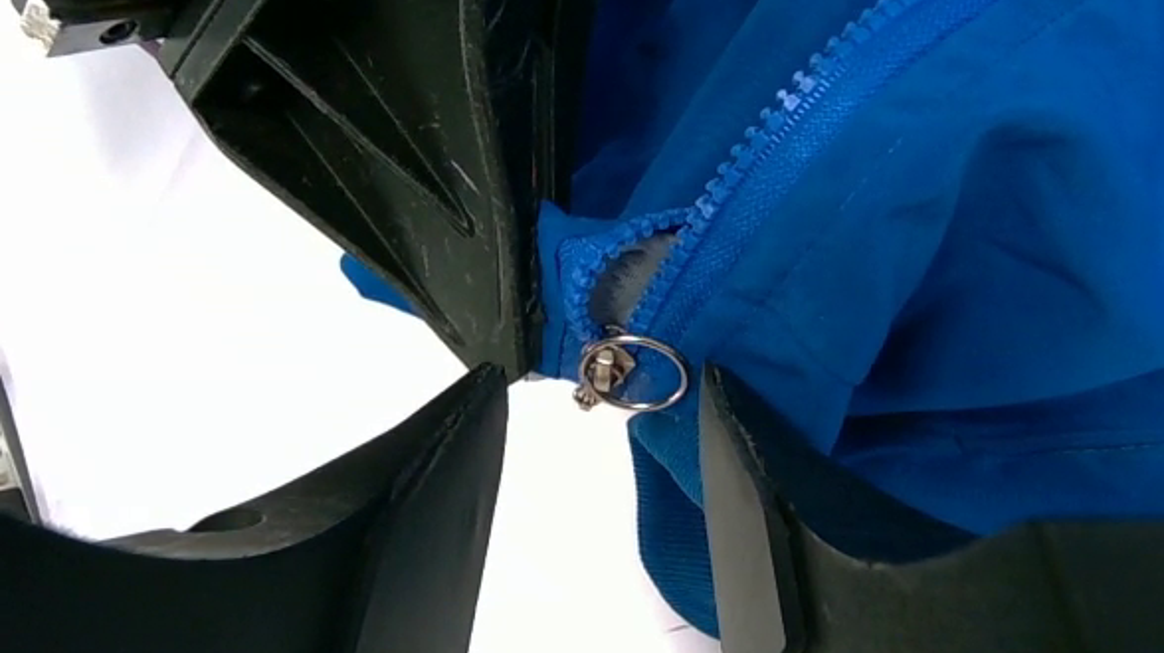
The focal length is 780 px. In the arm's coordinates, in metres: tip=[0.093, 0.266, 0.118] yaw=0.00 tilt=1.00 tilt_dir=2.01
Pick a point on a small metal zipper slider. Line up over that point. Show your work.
Small metal zipper slider: at (604, 369)
Spot straight below the gripper: (601, 382)
Error right in the image ~ 0.005 m
Error up in the image ~ 0.003 m
Image right, in the arm's axes = (cos(yaw), sin(yaw)) = (cos(0.00), sin(0.00)) = (1.000, 0.000)
Image up, in the arm's axes = (-sin(yaw), cos(yaw)) = (0.000, 1.000)
Move = error right * image right + error up * image up = 0.005 * (1.000, 0.000) + 0.003 * (0.000, 1.000) = (0.005, 0.003) m
Goal = tip + move = (0.093, 0.266) + (0.005, 0.003) = (0.098, 0.269) m
Length of the move = sqrt(0.005**2 + 0.003**2) = 0.006 m
Lined up to begin with (within 0.02 m)? 0.006 < 0.02, so yes
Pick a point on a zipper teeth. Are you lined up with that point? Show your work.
Zipper teeth: at (806, 88)
Spot straight below the gripper: (601, 382)
Error right in the image ~ 0.043 m
Error up in the image ~ 0.049 m
Image right, in the arm's axes = (cos(yaw), sin(yaw)) = (cos(0.00), sin(0.00)) = (1.000, 0.000)
Image up, in the arm's axes = (-sin(yaw), cos(yaw)) = (0.000, 1.000)
Move = error right * image right + error up * image up = 0.043 * (1.000, 0.000) + 0.049 * (0.000, 1.000) = (0.043, 0.049) m
Goal = tip + move = (0.093, 0.266) + (0.043, 0.049) = (0.136, 0.315) m
Length of the move = sqrt(0.043**2 + 0.049**2) = 0.065 m
Lined up (within 0.02 m)? 0.065 >= 0.02, so no
